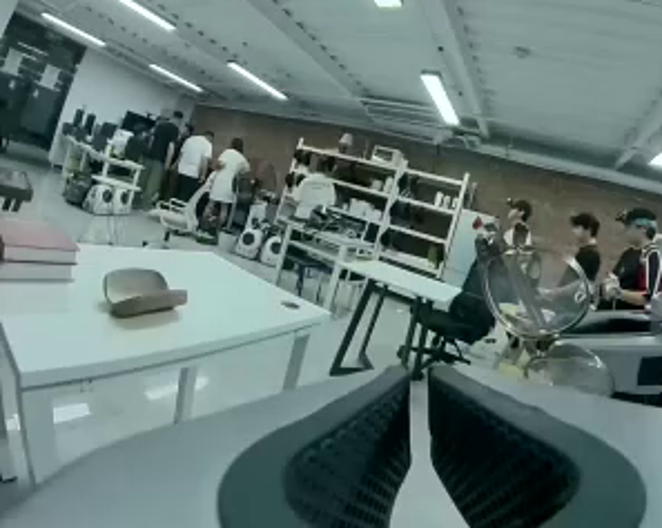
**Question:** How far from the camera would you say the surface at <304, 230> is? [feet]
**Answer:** 11.1

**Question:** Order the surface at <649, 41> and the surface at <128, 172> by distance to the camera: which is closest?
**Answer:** surface at <649, 41>

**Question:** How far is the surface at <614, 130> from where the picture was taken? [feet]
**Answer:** 9.2

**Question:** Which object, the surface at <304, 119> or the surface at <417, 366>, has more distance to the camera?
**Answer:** surface at <304, 119>

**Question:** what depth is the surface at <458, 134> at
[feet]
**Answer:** 13.7

